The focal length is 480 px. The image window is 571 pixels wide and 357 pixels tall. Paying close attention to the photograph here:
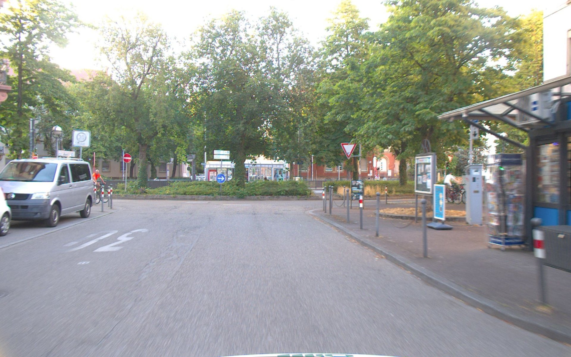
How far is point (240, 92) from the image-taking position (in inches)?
1333

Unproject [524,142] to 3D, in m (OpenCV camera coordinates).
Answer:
(4.49, -0.60, 9.21)

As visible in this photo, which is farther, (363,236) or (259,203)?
(259,203)

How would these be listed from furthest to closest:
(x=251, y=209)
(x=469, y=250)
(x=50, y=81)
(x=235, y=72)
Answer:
(x=235, y=72), (x=50, y=81), (x=251, y=209), (x=469, y=250)

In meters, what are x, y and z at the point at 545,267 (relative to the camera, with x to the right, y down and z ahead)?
(4.00, 1.37, 7.52)

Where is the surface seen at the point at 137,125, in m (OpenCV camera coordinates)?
(-10.33, -3.22, 32.41)

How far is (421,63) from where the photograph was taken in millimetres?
17173

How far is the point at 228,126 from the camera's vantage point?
1253 inches

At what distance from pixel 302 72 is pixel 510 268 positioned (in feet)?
85.3

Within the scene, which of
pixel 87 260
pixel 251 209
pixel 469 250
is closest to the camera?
pixel 87 260

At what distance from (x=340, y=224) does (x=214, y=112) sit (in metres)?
22.2

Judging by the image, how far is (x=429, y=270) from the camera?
296 inches

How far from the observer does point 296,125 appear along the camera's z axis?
33.8 metres

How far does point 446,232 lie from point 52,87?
18.6 meters

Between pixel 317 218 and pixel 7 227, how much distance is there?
952cm

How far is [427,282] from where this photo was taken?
23.5 feet

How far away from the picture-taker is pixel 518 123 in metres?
9.00

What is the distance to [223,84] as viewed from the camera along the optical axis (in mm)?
31252

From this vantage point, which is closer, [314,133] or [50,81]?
[50,81]

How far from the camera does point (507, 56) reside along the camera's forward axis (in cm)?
1423

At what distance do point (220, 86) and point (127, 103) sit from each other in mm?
6854

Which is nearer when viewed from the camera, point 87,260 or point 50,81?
point 87,260

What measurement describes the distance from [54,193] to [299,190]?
19096 millimetres
